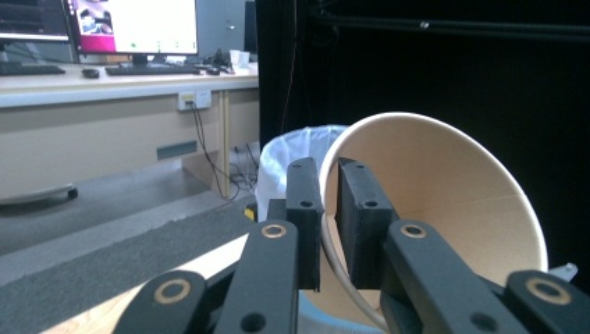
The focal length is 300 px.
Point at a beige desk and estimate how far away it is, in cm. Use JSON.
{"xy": [91, 131], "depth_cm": 126.9}
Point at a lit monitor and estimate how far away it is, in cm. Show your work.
Position in the image: (135, 27)
Endpoints: (73, 32), (196, 32)
Size in the image = 196 − 73 = 123 px
Actual size ≈ 60.2 cm
Depth = focal length × actual size ÷ size in the image = 300 × 60.2 ÷ 123 = 146.8 cm
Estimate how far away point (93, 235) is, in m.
1.47
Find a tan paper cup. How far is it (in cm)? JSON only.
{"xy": [444, 202], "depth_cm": 17.2}
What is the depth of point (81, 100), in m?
1.19
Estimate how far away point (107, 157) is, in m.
1.35
